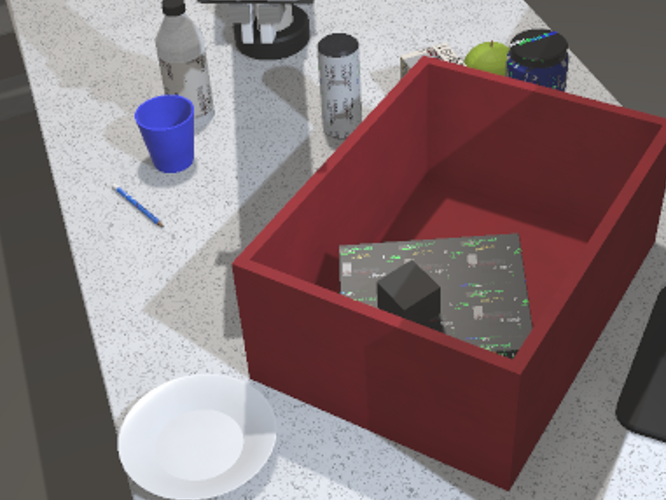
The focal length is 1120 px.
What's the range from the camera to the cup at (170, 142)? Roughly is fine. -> 5 ft
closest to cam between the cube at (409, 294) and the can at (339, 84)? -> The cube
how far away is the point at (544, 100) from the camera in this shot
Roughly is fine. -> 4 ft
